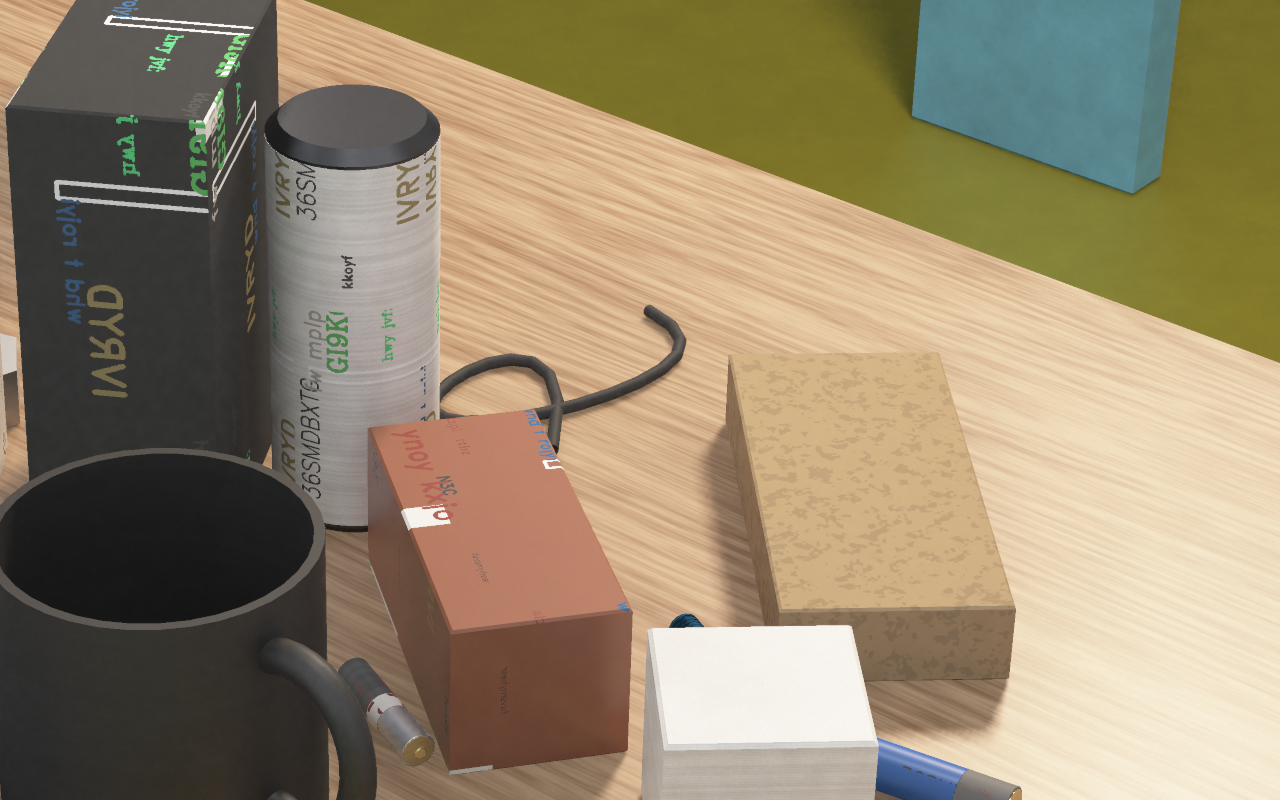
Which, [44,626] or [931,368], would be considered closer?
[44,626]

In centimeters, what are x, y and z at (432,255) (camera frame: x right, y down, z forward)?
(-6.3, -4.4, 107.6)

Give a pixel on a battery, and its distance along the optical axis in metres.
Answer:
(387, 713), 1.010 metres

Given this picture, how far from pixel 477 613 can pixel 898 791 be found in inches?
5.06

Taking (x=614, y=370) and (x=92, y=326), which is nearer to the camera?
(x=92, y=326)

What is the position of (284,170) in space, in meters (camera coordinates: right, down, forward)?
(-0.106, -0.068, 1.052)

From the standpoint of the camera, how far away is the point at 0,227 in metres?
1.282

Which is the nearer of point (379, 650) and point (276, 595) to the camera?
point (276, 595)

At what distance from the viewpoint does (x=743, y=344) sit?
4.017ft

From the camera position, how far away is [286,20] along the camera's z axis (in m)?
1.447

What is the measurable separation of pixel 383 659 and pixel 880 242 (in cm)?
32.3

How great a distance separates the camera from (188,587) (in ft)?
3.288

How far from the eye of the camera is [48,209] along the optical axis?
1036 mm

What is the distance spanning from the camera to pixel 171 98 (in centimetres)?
102.8

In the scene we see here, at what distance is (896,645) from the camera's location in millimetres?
1043

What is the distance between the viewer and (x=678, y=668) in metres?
0.952

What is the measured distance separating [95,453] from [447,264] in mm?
225

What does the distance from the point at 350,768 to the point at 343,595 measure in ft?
0.562
